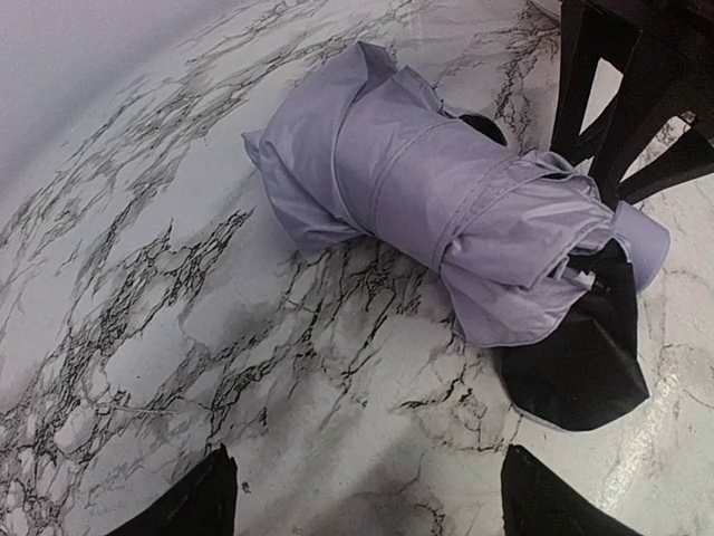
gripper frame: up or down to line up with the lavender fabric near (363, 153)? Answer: up
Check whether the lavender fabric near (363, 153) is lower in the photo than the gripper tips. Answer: no
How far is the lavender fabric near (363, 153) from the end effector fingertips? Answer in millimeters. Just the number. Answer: 99
